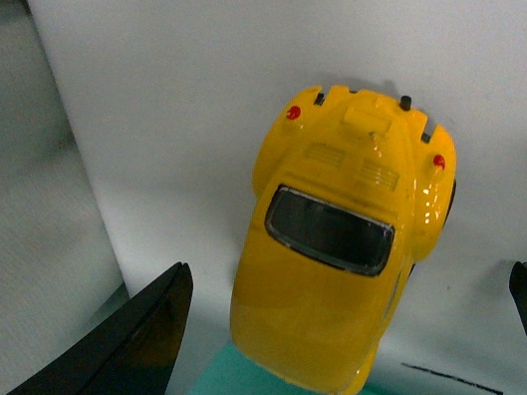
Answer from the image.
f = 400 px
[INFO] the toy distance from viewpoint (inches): 3.0
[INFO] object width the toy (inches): 1.4
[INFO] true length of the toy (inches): 2.6
